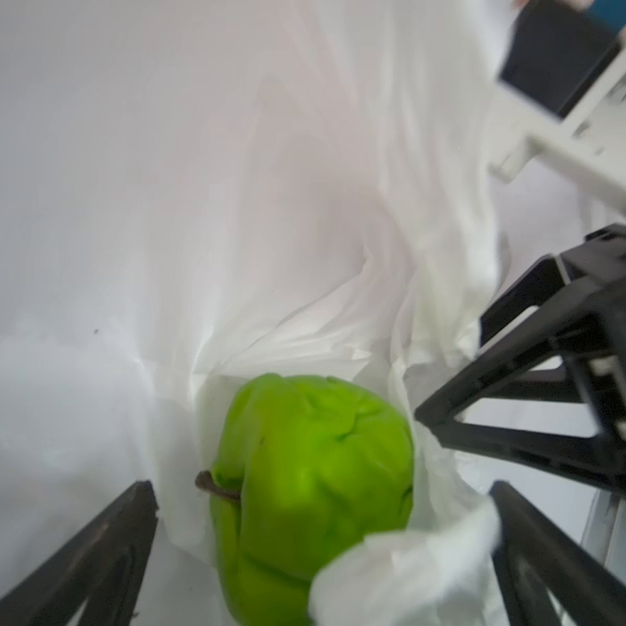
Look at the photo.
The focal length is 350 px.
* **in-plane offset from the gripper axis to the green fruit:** 0.2 in to the left / 0.0 in down
